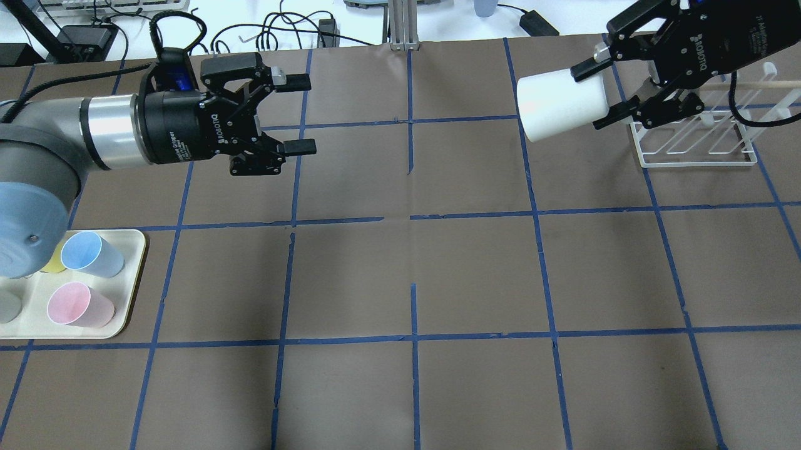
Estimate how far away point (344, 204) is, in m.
0.905
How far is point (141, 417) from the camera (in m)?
0.750
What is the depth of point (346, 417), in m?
0.738
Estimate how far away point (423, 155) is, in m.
0.945
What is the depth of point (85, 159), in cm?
42.9
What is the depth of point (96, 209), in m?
0.938
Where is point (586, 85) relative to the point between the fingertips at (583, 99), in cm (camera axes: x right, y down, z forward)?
-0.8, -0.7, -2.5
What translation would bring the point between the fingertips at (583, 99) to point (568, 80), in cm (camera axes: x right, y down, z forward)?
-2.2, -1.6, -1.6
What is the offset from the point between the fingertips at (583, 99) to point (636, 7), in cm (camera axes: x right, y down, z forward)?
2.4, -7.0, -6.1
